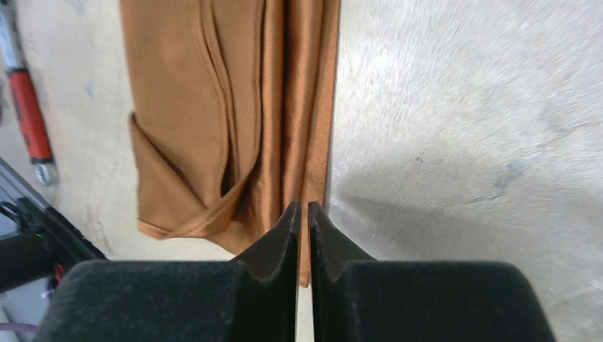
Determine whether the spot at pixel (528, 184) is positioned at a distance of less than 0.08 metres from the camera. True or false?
False.
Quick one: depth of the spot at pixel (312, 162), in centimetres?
Approx. 17 centimetres.
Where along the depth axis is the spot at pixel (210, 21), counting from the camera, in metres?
Approx. 0.17 metres.
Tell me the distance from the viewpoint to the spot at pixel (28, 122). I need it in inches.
Approx. 14 inches.
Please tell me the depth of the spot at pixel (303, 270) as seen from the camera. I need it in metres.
Approx. 0.18 metres.
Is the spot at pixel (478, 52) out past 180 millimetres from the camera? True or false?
False.
